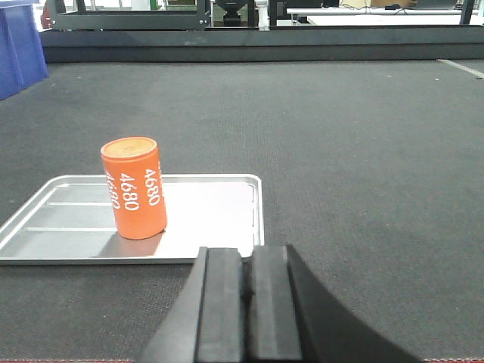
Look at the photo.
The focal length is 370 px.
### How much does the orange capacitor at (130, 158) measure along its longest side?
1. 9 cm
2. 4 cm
1.

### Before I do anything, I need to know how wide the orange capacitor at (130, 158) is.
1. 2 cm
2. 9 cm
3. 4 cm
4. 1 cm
3.

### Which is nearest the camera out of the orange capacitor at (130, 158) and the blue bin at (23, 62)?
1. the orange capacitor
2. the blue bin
1.

